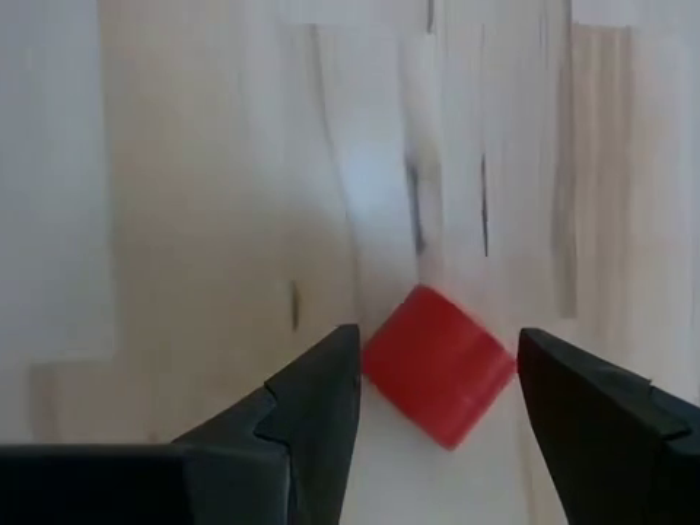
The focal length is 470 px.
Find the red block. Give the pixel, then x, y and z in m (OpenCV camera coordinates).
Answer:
(435, 363), at (0.022, 0.026, 0.120)

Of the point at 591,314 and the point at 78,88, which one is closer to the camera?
the point at 78,88

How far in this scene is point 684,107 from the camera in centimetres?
15.1

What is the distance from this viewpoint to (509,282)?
0.14 metres

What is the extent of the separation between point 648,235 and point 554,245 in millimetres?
36

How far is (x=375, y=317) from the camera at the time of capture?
13.7 centimetres

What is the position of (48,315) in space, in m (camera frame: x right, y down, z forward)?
(-0.074, 0.013, 0.126)

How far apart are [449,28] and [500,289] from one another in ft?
0.26

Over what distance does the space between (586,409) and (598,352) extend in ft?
0.29

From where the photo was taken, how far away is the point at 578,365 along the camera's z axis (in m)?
0.08

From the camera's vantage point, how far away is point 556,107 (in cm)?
14.4

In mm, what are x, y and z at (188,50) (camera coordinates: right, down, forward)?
(-42, -56, 129)

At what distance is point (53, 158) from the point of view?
12.5 cm

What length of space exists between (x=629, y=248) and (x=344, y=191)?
9.6cm

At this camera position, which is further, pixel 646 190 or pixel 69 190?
pixel 646 190

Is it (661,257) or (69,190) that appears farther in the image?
(661,257)

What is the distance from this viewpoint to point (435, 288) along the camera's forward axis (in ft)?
0.46

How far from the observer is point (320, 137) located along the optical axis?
134mm
